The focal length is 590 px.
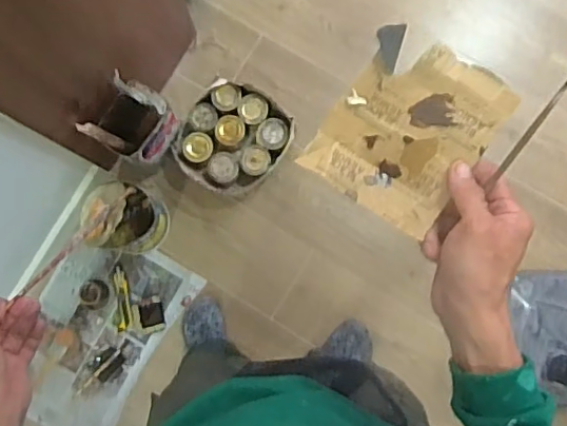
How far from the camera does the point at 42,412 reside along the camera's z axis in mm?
1425

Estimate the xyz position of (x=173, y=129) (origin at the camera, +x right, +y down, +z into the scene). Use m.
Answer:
(-0.265, -0.199, 1.398)

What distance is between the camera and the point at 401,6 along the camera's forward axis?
152.5 cm

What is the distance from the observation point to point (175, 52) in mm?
1425

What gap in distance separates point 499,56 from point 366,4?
34.8 centimetres

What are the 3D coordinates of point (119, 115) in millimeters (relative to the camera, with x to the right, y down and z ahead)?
(-392, -232, 1383)

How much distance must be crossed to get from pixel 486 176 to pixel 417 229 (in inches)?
2.56

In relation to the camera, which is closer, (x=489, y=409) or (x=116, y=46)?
(x=489, y=409)

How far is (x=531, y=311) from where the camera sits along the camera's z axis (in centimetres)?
141.9

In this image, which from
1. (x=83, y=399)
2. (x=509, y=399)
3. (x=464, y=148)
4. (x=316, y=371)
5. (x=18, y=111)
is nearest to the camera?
(x=509, y=399)

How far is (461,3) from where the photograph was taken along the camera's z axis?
1.530 m

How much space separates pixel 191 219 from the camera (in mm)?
1481

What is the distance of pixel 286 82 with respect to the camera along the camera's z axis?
5.050 ft

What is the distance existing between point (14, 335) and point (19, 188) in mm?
686

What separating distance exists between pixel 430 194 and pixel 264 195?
100.6cm

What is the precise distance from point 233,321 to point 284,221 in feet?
0.917

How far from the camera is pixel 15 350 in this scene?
0.586 metres

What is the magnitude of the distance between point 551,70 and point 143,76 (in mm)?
975

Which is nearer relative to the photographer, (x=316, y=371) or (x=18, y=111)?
(x=316, y=371)

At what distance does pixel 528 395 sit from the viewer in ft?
1.408

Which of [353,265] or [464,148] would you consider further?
[353,265]

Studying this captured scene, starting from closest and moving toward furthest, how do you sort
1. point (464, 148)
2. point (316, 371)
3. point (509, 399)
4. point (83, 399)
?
point (509, 399) < point (464, 148) < point (316, 371) < point (83, 399)

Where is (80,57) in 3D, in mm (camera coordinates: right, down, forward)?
(-361, -275, 1026)
